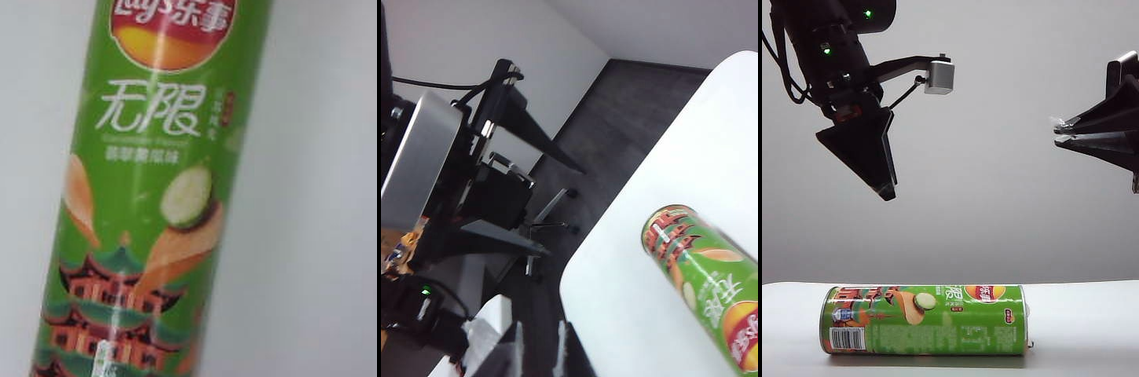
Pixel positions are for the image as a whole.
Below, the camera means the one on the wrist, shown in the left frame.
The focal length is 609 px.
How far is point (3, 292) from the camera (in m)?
0.294
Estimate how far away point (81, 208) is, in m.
0.219
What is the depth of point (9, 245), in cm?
29.3
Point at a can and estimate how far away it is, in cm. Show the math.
Position in the image: (154, 172)
Opposite edges: (66, 167), (229, 197)
Size in the image = sqrt((229 - 66)^2 + (197 - 167)^2) = 166 px
True size ≈ 6.1 cm
Distance = focal length * true size / size in the image = 609 * 6.1 / 166 = 22.4 cm
